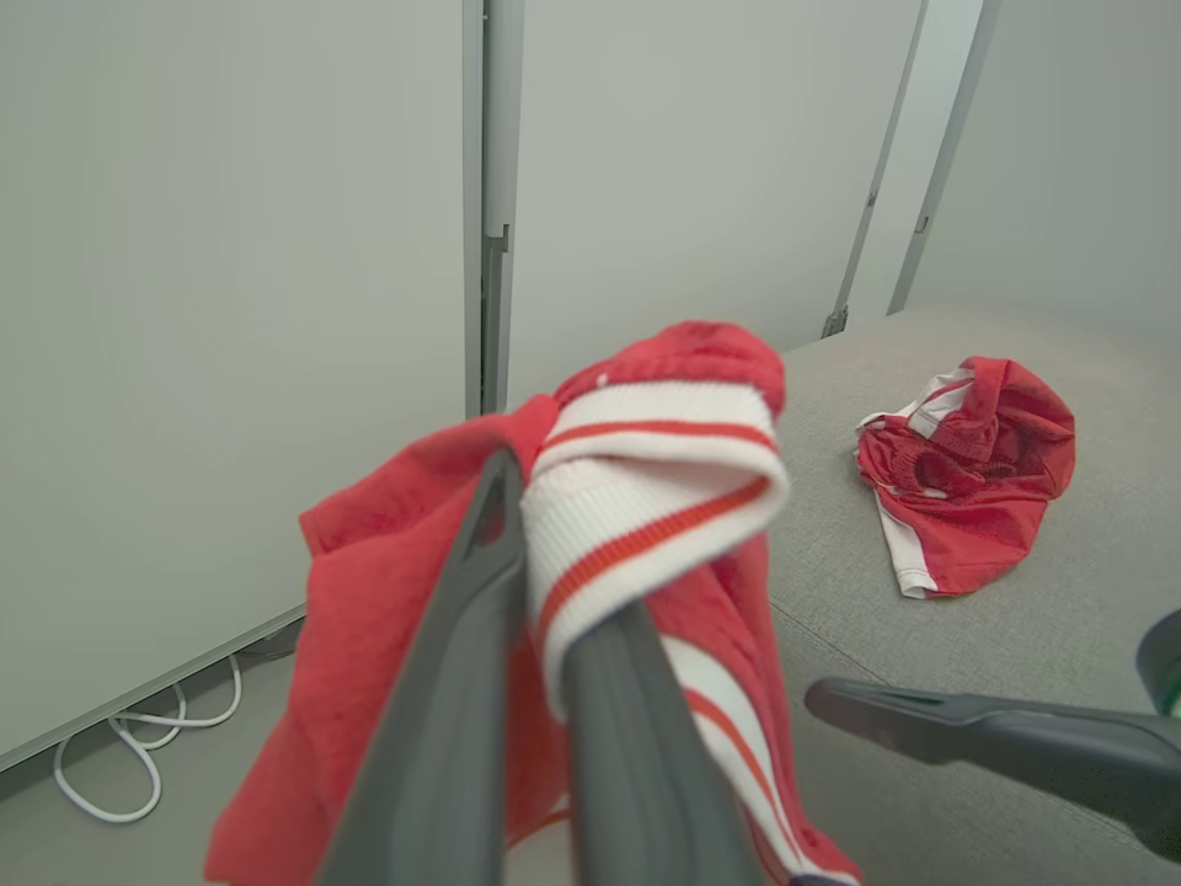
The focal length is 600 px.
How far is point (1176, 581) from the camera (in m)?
0.419
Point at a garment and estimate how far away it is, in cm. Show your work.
Position in the image: (962, 457)
Opposite edges: (881, 524), (1073, 417)
Apparent size = sqrt((1073 - 881)**2 + (524 - 417)**2) = 220 px
True size ~ 15.8 cm
Distance = focal length * true size / apparent size = 600 * 15.8 / 220 = 43.1 cm
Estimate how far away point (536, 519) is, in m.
0.079
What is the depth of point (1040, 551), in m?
0.437
